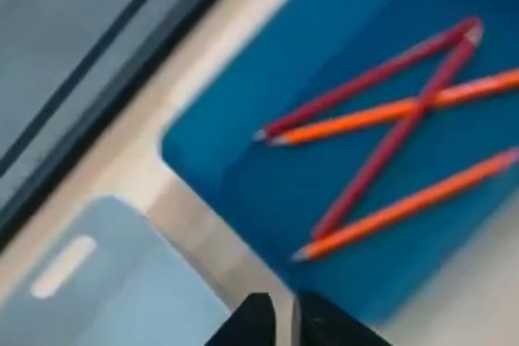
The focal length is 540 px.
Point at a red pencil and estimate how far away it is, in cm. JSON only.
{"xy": [461, 54], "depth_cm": 34.7}
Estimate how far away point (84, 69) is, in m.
1.92
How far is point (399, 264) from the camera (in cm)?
33.1
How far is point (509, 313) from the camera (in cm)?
29.7
